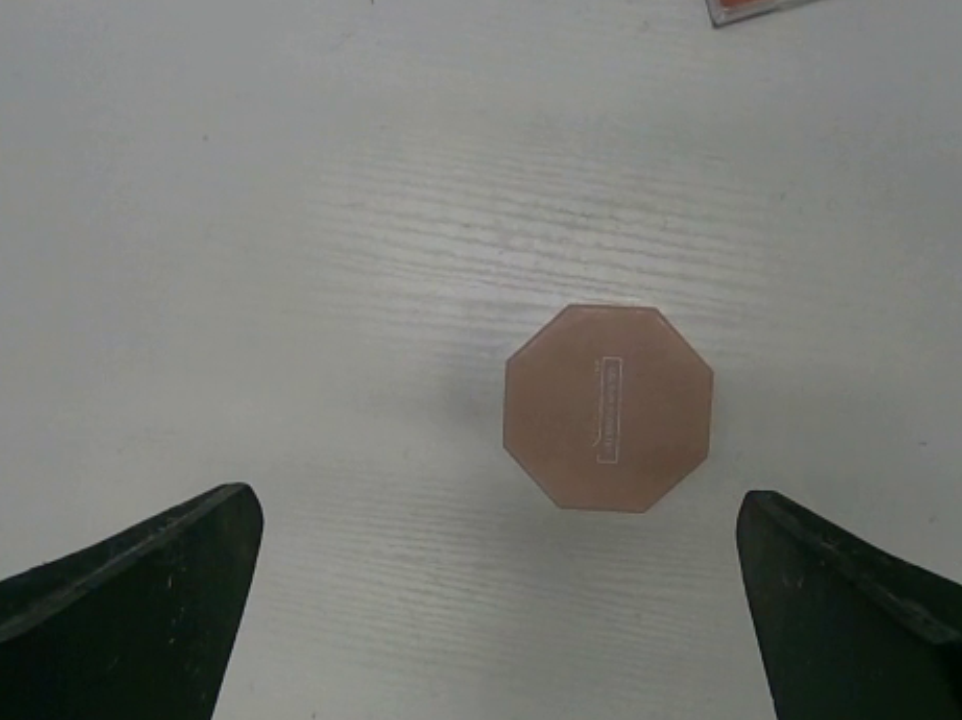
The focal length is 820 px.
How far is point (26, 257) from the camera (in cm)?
28.3
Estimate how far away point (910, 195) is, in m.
0.262
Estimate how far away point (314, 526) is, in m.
0.284
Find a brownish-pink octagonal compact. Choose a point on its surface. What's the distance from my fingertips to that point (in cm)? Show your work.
Where the fingertips would meet: at (498, 505), depth ≈ 14.9 cm
Brownish-pink octagonal compact: at (608, 393), depth ≈ 24.6 cm
Forward = object depth - fingertip depth = 24.6 - 14.9 = 9.7 cm
Right of the fingertips ≈ 3.0 cm
Down from the fingertips ≈ -2.3 cm
Distance = √(forward² + right² + down²) = √(9.7² + 3.0² + (-2.3)²) = 10.4 cm
